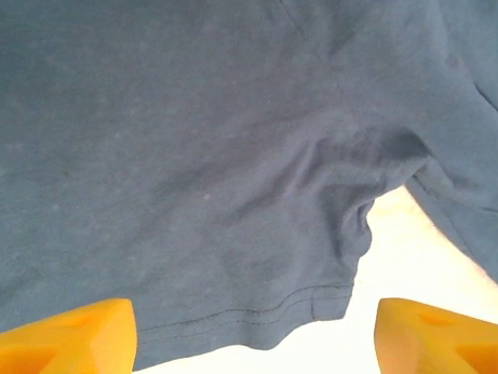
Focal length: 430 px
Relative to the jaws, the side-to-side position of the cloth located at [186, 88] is 1.0 inches left.
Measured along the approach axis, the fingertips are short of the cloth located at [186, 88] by 3.4 inches.
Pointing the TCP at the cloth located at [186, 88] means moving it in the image up.
